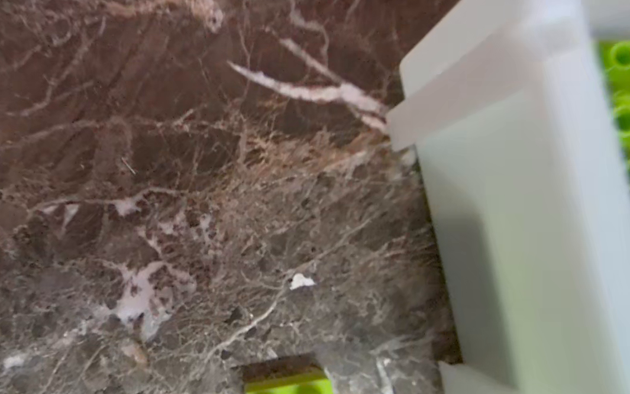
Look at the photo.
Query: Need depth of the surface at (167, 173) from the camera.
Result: Roughly 152 millimetres.
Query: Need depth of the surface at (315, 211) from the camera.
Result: Roughly 163 millimetres.
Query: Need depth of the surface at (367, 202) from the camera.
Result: Roughly 167 millimetres.
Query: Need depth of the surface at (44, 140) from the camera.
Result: Roughly 142 millimetres.
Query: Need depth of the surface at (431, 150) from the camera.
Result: Roughly 157 millimetres.
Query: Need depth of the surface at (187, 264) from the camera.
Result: Roughly 150 millimetres.
